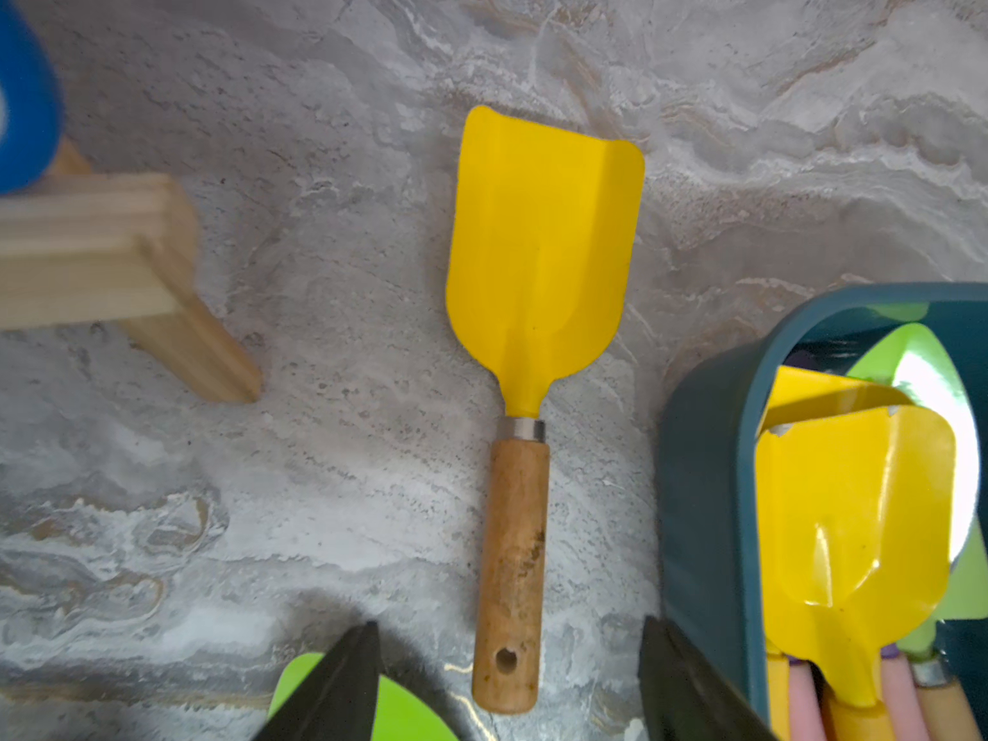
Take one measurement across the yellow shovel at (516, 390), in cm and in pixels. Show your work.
Physical span ≈ 17.9 cm
Opposite edges: (472, 678), (557, 129)
Span in pixels = √((557 - 472)² + (678 - 129)²) = 556 px
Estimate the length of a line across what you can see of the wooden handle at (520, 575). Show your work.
Physical span ≈ 2.0 cm
Opposite edges: (480, 574), (543, 577)
Span in pixels = √((543 - 480)² + (577 - 574)²) = 63 px
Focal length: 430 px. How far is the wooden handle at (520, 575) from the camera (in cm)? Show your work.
Depth = focal length · physical span / span in pixels = 430 · 2.0 / 63 = 13.7 cm
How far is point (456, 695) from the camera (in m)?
0.156
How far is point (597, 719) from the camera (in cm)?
16.5
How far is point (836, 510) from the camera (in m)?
0.144
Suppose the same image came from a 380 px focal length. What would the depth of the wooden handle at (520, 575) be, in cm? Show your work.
Depth = focal length · physical span / span in pixels = 380 · 2.0 / 63 = 12.1 cm
